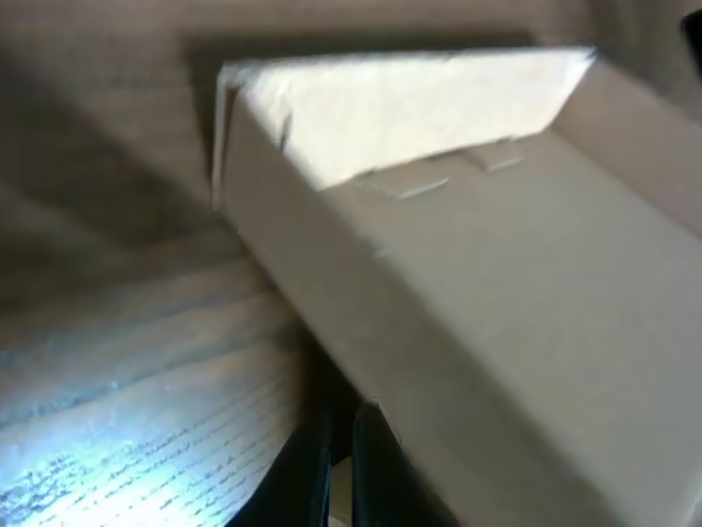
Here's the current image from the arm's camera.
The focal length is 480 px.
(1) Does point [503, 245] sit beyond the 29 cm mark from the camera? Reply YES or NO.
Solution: NO
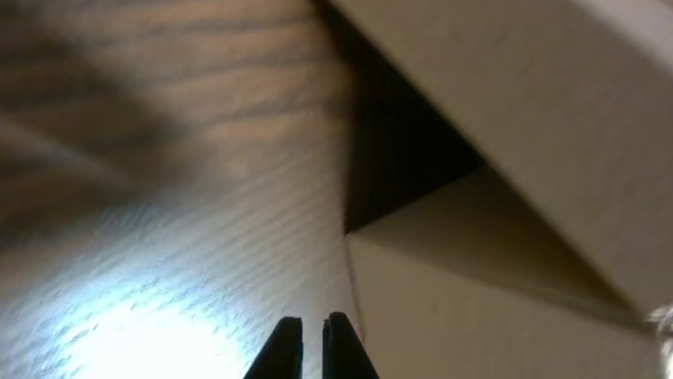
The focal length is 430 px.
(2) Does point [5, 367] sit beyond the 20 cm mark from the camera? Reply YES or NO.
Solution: NO
